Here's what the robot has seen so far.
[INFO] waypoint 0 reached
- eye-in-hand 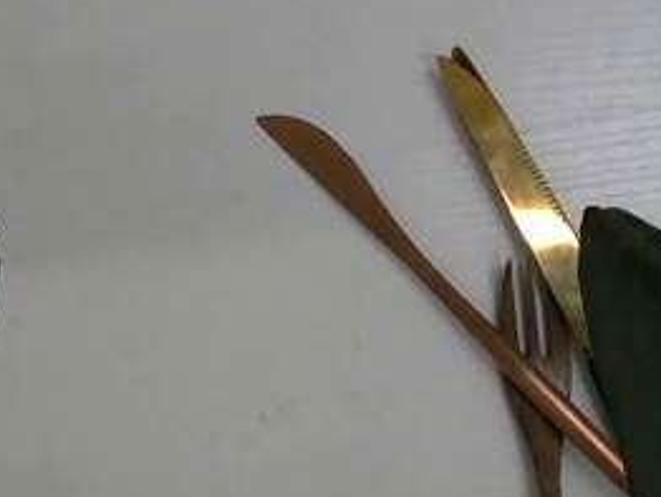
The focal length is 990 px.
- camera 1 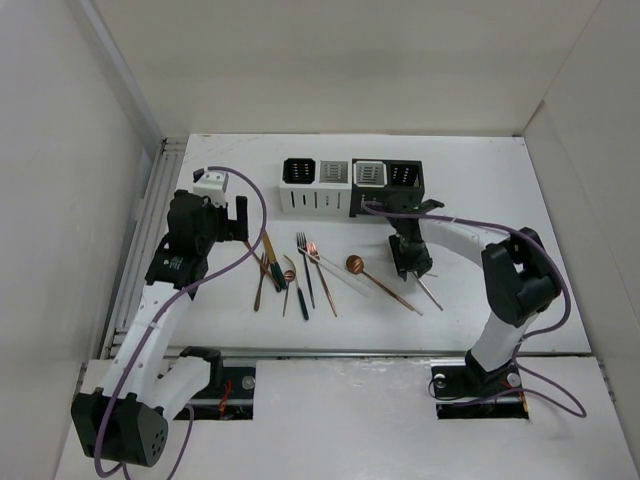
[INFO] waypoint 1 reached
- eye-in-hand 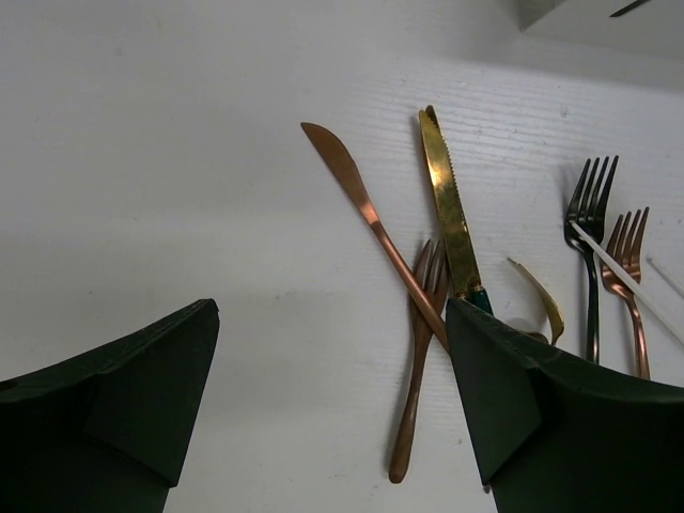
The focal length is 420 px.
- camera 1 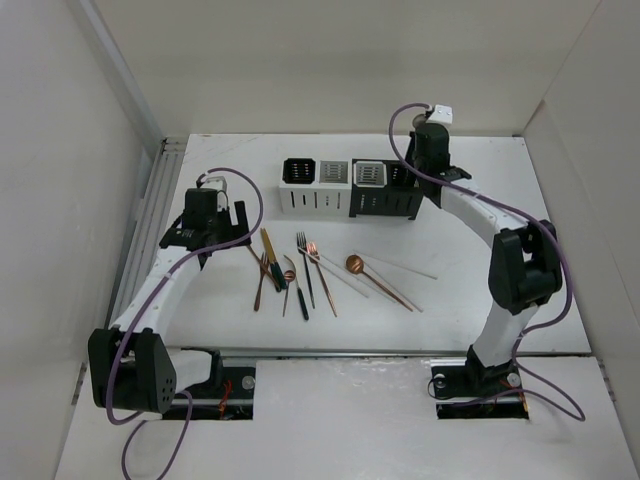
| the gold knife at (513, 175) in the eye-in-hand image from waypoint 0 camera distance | 347 millimetres |
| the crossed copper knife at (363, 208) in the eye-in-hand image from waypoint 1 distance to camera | 254 millimetres |
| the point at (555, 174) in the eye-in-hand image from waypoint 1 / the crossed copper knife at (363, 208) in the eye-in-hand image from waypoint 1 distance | 125 millimetres |
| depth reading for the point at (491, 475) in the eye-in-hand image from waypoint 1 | 104 millimetres |
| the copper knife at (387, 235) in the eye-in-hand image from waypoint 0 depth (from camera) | 350 millimetres |
